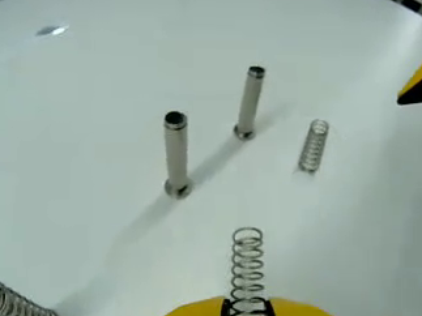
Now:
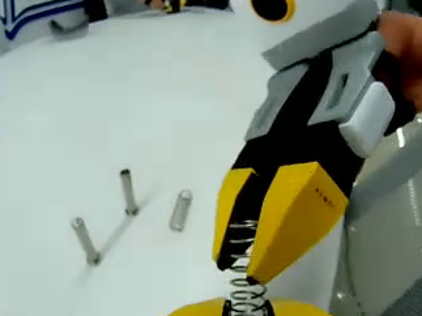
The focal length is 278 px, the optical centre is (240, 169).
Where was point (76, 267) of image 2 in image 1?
[148, 198]
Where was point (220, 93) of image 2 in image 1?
[339, 37]
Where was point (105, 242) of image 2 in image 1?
[196, 168]
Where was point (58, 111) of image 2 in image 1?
[147, 15]
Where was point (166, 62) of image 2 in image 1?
out of view
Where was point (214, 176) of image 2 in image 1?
[348, 118]
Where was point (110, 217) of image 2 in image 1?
[213, 135]
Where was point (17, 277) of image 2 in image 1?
[47, 196]
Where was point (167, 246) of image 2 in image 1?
[293, 190]
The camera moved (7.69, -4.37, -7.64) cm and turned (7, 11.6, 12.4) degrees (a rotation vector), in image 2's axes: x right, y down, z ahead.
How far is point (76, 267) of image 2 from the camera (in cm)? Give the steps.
In image 1: (148, 198)
Lens distortion: too large to triangulate
Estimated depth ≈ 22.6 cm
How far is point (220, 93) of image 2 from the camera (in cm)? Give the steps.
In image 1: (339, 37)
Lens distortion: too large to triangulate
Estimated depth ≈ 55.7 cm
